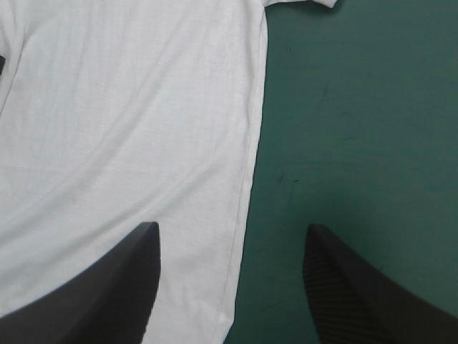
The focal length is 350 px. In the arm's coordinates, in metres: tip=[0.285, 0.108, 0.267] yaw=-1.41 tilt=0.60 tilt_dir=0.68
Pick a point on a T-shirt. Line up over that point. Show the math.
T-shirt: pixel (131, 98)
Spot straight below the gripper: (298, 227)
Offset right in the picture ≈ -0.165 m
Offset up in the picture ≈ 0.122 m
Picture right, in the arm's axes = (cos(yaw), sin(yaw)) = (cos(-1.41), sin(-1.41)) = (0.160, -0.987)
Picture up, in the arm's axes = (-sin(yaw), cos(yaw)) = (0.987, 0.160)
Move = offset right · picture right + offset up · picture up = -0.165 · (0.160, -0.987) + 0.122 · (0.987, 0.160) = (0.094, 0.182) m
Target = tip + move = (0.285, 0.108) + (0.094, 0.182) = (0.379, 0.290) m
Length of the move = √(0.094² + 0.182²) = 0.205 m
Lined up before the move (within 0.02 m)? 0.205 ≥ 0.02, so no
